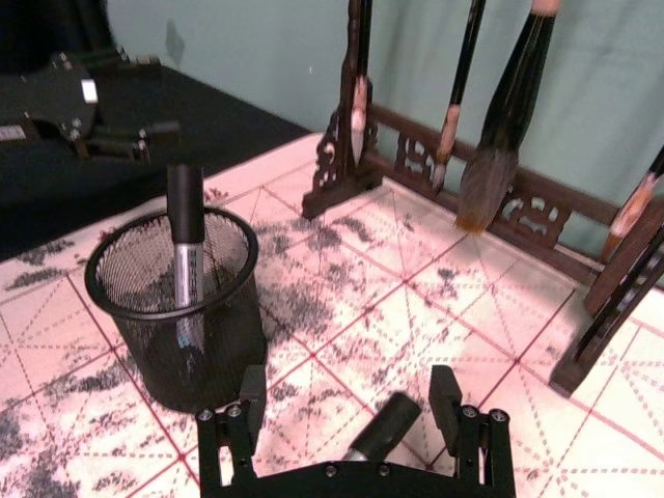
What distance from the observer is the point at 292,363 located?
0.278 m

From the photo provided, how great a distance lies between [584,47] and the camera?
12.14 inches

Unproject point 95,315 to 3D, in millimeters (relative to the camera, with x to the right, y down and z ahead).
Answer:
(-177, 51, 307)

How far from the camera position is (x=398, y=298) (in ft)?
1.067

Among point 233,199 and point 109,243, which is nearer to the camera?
point 109,243

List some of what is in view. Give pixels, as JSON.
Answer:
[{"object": "black mesh pen holder", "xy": [176, 311]}]

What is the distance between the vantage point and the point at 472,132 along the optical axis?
1.319ft

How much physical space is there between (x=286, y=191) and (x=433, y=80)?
18.7 cm

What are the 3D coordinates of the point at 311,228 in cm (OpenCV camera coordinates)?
(-1.7, -2.0, 39.1)

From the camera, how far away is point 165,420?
0.247 m

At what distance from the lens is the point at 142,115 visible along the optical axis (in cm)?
59.1

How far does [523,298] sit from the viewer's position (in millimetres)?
326

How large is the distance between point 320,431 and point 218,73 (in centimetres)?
60.2

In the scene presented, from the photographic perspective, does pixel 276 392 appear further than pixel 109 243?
Yes

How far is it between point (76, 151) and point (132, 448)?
203 mm

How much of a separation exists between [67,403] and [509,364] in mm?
289

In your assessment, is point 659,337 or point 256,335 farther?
point 659,337

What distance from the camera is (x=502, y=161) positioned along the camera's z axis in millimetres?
253
